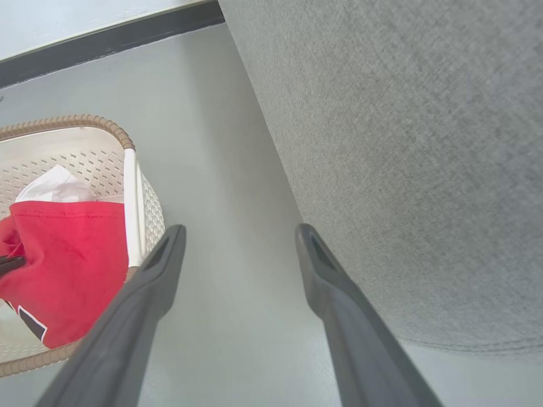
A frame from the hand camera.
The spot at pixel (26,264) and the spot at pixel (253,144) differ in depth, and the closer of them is the spot at pixel (26,264).
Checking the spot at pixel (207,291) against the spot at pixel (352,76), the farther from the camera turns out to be the spot at pixel (207,291).
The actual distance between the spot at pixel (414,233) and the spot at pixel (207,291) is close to 300 millimetres.
